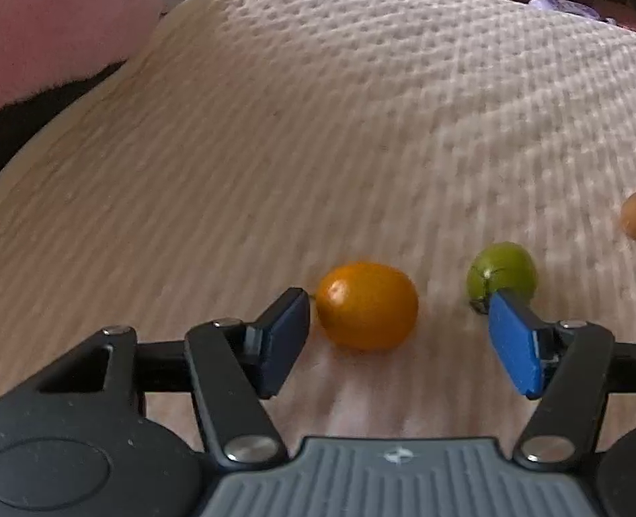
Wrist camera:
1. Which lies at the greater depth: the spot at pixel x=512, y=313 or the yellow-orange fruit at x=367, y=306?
The yellow-orange fruit at x=367, y=306.
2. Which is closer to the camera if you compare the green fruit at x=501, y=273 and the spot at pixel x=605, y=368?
The spot at pixel x=605, y=368.
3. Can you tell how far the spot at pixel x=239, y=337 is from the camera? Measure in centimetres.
11.4 centimetres.
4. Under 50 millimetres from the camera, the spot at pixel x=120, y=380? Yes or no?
No.
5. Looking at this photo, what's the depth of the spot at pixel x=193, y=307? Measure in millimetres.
185 millimetres.
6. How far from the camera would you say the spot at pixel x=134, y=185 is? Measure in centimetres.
22.5 centimetres.
